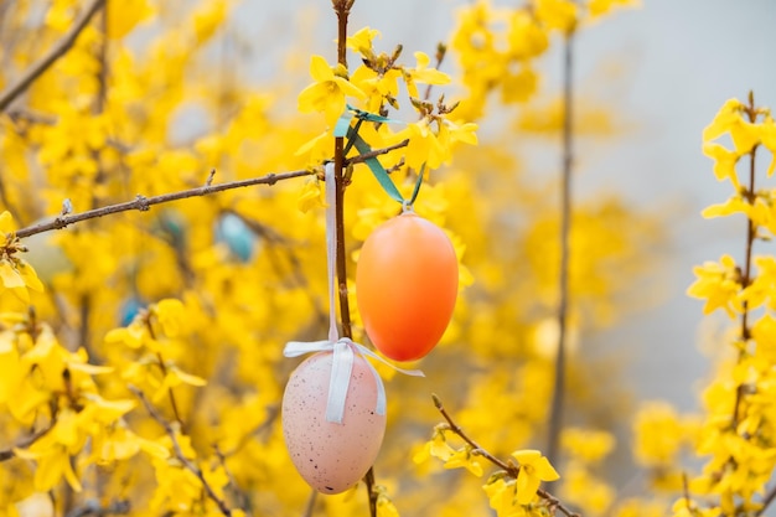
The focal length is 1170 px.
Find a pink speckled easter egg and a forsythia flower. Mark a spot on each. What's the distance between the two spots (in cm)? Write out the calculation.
Pink speckled easter egg: at (330, 439), depth ≈ 45.1 cm
Forsythia flower: at (327, 91), depth ≈ 44.3 cm
Gap in the image plane ≈ 13.3 cm
Depth gap = 45.1 - 44.3 = 0.8 cm
Distance = √(gap in the image plane² + depth gap²) = √(13.3² + 0.8²) = 13.3 cm
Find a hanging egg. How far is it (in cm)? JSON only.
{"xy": [407, 287], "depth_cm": 45.4}
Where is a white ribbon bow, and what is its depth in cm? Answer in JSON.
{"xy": [335, 341], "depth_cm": 47.1}
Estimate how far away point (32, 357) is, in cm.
42.0
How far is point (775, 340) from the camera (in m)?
0.543
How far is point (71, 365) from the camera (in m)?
0.436
